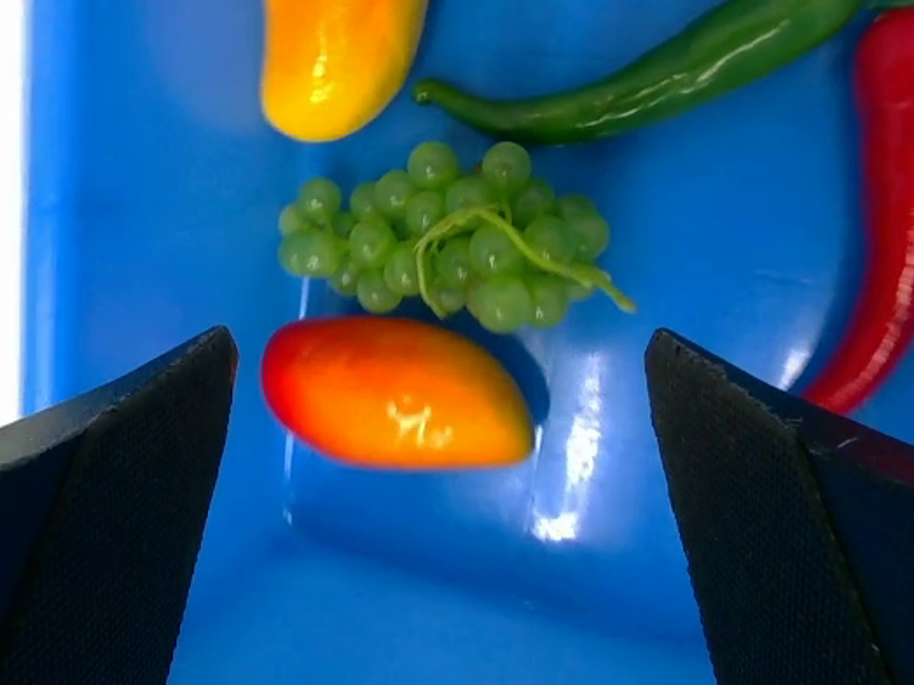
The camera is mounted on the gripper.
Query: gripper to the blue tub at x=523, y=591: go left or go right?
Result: right
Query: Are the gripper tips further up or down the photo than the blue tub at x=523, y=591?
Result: up
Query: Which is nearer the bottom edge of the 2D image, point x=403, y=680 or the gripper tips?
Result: point x=403, y=680
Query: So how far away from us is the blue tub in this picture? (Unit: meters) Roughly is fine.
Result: 0.29
